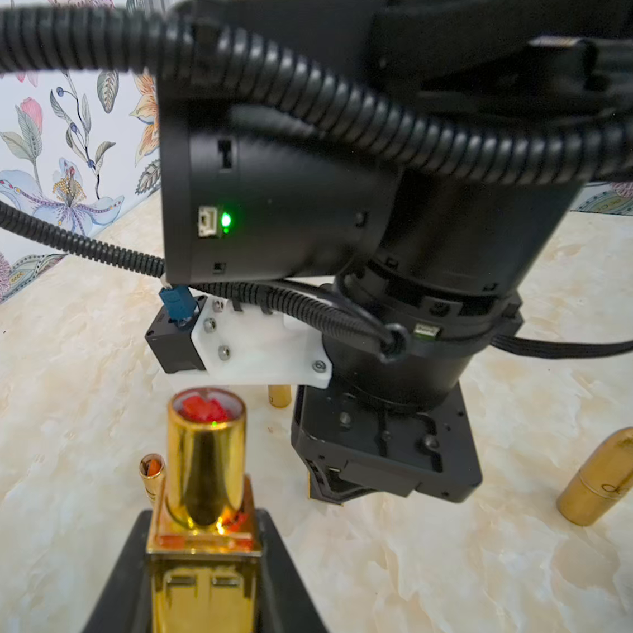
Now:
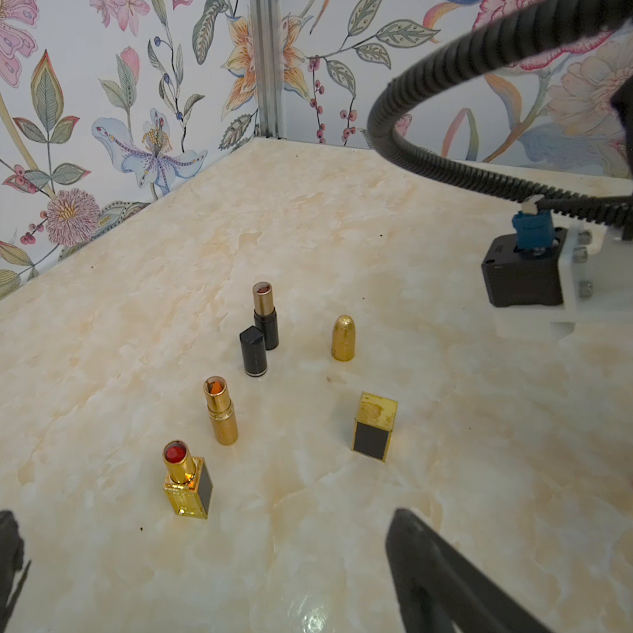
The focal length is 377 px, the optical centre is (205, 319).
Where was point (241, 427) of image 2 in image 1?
hidden
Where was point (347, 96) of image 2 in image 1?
hidden
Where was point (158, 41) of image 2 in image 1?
[61, 91]
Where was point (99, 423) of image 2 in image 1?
[21, 523]
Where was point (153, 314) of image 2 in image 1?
[78, 379]
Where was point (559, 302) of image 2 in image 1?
moved
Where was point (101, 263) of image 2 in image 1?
[15, 327]
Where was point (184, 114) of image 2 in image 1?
[95, 162]
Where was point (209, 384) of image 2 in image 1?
[144, 464]
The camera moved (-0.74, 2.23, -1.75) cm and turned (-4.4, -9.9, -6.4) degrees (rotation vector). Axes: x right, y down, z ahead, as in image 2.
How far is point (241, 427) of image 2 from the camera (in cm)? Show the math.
Same point in image 1: hidden, so can't triangulate
Depth ~ 30.5 cm
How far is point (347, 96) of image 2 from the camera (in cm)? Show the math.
Same point in image 1: hidden, so can't triangulate
Depth ~ 68.1 cm
